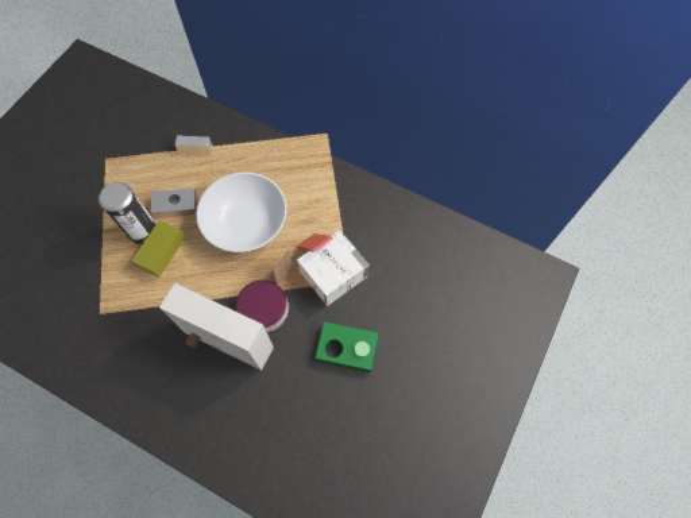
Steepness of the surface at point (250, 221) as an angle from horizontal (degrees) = 0
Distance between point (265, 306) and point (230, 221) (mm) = 192
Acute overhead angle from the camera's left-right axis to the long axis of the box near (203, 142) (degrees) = 3
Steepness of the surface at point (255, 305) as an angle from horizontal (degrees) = 0
